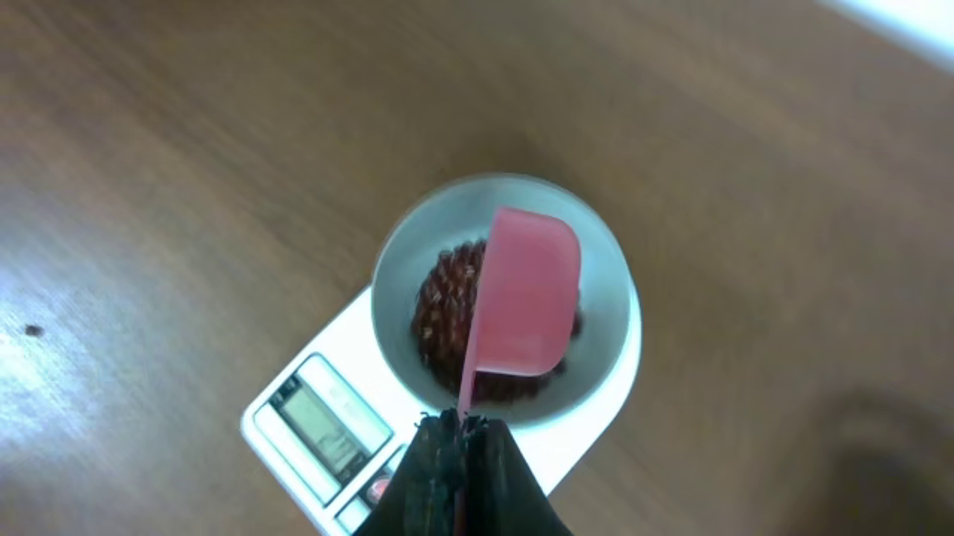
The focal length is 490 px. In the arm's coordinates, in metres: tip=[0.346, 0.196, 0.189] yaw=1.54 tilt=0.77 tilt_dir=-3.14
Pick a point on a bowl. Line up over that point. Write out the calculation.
Bowl: at (449, 221)
Going straight down, the gripper lands at: (484, 441)
Offset right in the image ≈ -0.017 m
Offset up in the image ≈ 0.110 m
Image right, in the arm's axes = (cos(yaw), sin(yaw)) = (cos(1.54), sin(1.54)) = (0.031, 1.000)
Image up, in the arm's axes = (-sin(yaw), cos(yaw)) = (-1.000, 0.031)
Move = offset right * image right + offset up * image up = -0.017 * (0.031, 1.000) + 0.110 * (-1.000, 0.031) = (-0.111, -0.014) m
New position = tip + move = (0.346, 0.196) + (-0.111, -0.014) = (0.235, 0.182) m
Distance to move = sqrt((-0.111)^2 + (-0.014)^2) = 0.112 m
Lined up before moving (within 0.02 m)? 0.112 >= 0.02, so no
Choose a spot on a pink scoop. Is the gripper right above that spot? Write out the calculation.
Pink scoop: at (528, 291)
Going straight down, the gripper lands at: (484, 441)
Offset right in the image ≈ 0.012 m
Offset up in the image ≈ 0.034 m
Image right, in the arm's axes = (cos(yaw), sin(yaw)) = (cos(1.54), sin(1.54)) = (0.031, 1.000)
Image up, in the arm's axes = (-sin(yaw), cos(yaw)) = (-1.000, 0.031)
Move = offset right * image right + offset up * image up = 0.012 * (0.031, 1.000) + 0.034 * (-1.000, 0.031) = (-0.034, 0.013) m
New position = tip + move = (0.346, 0.196) + (-0.034, 0.013) = (0.312, 0.209) m
Distance to move = sqrt((-0.034)^2 + 0.013^2) = 0.036 m
Lined up (within 0.02 m)? 0.036 >= 0.02, so no
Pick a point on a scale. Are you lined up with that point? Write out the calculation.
Scale: at (333, 417)
Going straight down, the gripper lands at: (484, 441)
Offset right in the image ≈ -0.085 m
Offset up in the image ≈ 0.012 m
Image right, in the arm's axes = (cos(yaw), sin(yaw)) = (cos(1.54), sin(1.54)) = (0.031, 1.000)
Image up, in the arm's axes = (-sin(yaw), cos(yaw)) = (-1.000, 0.031)
Move = offset right * image right + offset up * image up = -0.085 * (0.031, 1.000) + 0.012 * (-1.000, 0.031) = (-0.015, -0.085) m
New position = tip + move = (0.346, 0.196) + (-0.015, -0.085) = (0.331, 0.111) m
Distance to move = sqrt((-0.015)^2 + (-0.085)^2) = 0.086 m
Lined up (within 0.02 m)? 0.086 >= 0.02, so no
